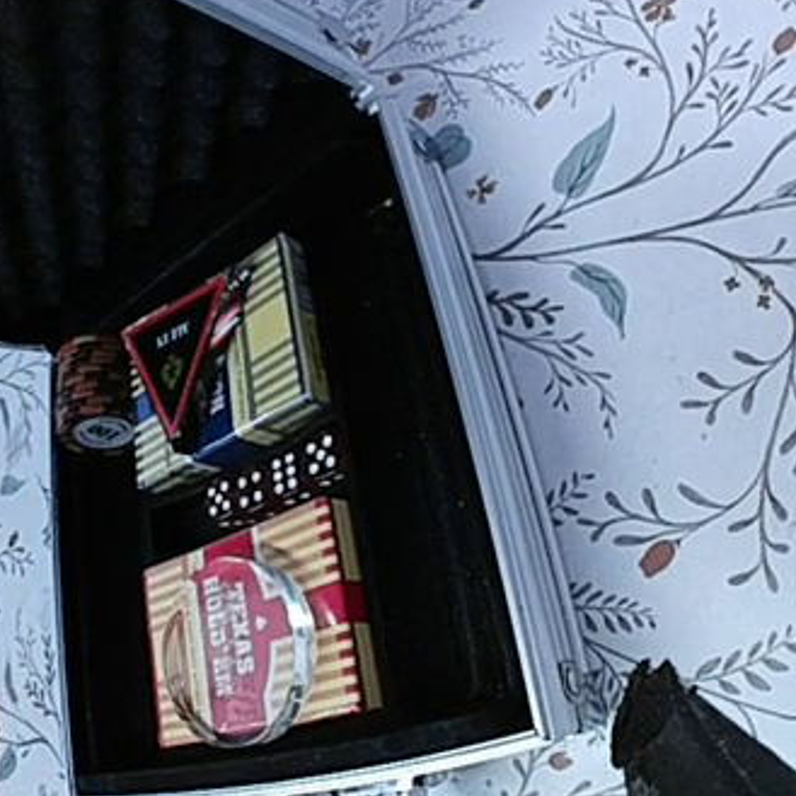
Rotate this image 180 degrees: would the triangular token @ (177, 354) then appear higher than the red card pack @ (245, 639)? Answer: no
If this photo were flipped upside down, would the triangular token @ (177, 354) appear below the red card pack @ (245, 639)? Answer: yes
